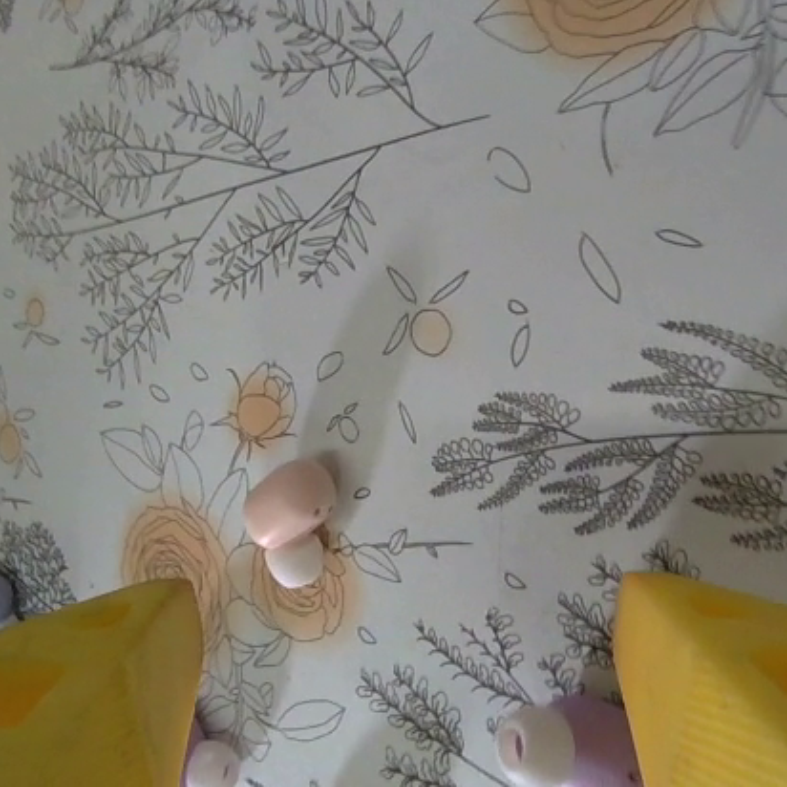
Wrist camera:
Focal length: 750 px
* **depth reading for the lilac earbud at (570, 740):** 119 mm
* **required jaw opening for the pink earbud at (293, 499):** 15 mm
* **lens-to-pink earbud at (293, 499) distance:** 148 mm
